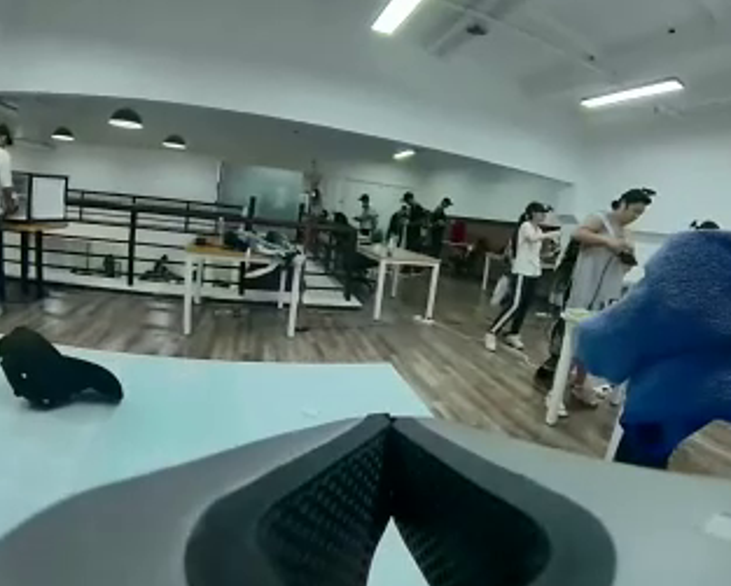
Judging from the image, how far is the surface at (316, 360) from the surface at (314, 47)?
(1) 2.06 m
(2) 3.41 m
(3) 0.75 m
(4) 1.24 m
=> (2) 3.41 m
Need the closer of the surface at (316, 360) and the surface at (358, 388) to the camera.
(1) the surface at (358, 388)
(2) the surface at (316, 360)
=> (1) the surface at (358, 388)
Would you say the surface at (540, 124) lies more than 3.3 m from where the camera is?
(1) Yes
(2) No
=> (1) Yes
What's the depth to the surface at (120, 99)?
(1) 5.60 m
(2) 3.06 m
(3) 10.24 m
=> (2) 3.06 m
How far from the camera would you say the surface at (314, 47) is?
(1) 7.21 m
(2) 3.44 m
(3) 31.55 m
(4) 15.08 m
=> (2) 3.44 m
